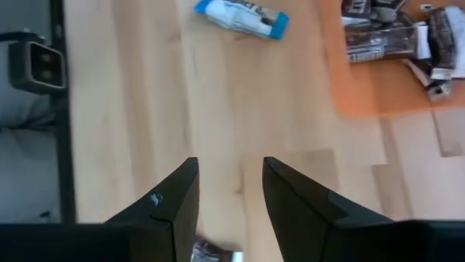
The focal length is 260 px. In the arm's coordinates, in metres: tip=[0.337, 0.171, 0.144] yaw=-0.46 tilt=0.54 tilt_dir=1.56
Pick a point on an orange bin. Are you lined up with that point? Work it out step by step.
Orange bin: at (377, 89)
Going straight down, the gripper lands at: (263, 163)
Error right in the image: about 0.106 m
Error up in the image: about 0.069 m
Image right, in the arm's axes = (cos(yaw), sin(yaw)) = (cos(-0.46), sin(-0.46)) = (0.896, -0.444)
Image up, in the arm's axes = (-sin(yaw), cos(yaw)) = (0.444, 0.896)
Move = error right * image right + error up * image up = 0.106 * (0.896, -0.444) + 0.069 * (0.444, 0.896) = (0.126, 0.015) m
Goal = tip + move = (0.337, 0.171) + (0.126, 0.015) = (0.463, 0.186) m
Distance to move = sqrt(0.126^2 + 0.015^2) = 0.127 m
Lined up (within 0.02 m)? 0.127 >= 0.02, so no
